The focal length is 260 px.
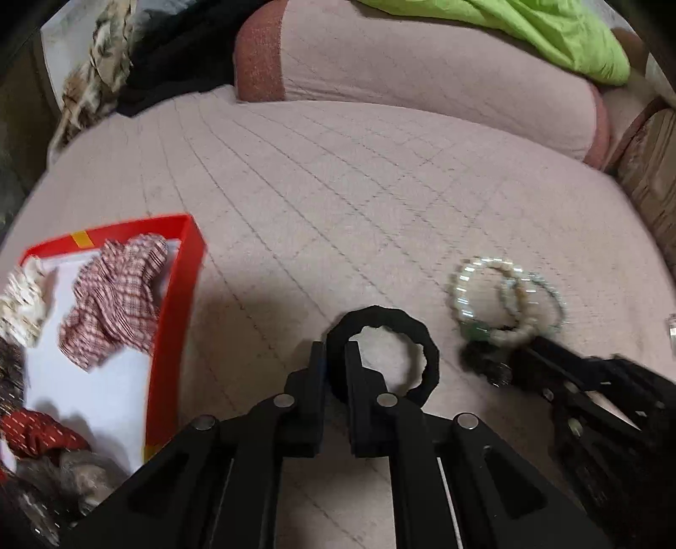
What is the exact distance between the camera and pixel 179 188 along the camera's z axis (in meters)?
0.197

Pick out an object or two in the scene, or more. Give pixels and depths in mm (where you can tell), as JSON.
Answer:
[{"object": "pearl bracelet", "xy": [478, 291]}, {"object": "red box", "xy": [177, 304], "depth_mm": 118}, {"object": "black scrunchie", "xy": [382, 353], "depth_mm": 129}, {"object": "quilted pink bedcover", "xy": [338, 190], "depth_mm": 191}, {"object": "checked red-and-white scrunchie", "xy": [114, 295], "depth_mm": 100}]

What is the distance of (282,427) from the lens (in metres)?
0.072

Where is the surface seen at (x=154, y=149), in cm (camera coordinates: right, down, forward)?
(-23.7, -17.4, 24.4)

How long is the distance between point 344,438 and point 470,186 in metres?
0.223

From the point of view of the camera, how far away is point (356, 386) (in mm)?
86

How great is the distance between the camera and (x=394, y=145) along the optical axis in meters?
0.233

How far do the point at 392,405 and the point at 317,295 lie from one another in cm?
8.1

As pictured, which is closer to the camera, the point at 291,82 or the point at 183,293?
the point at 183,293

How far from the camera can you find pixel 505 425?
106mm

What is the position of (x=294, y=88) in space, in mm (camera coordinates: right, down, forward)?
(-66, -306, 322)

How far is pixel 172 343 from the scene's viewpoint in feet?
0.360

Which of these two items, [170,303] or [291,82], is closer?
[170,303]

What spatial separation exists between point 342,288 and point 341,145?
0.520 feet

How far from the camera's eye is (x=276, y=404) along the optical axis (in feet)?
0.256

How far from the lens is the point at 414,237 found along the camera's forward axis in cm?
16.9

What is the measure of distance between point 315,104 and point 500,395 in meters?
0.378
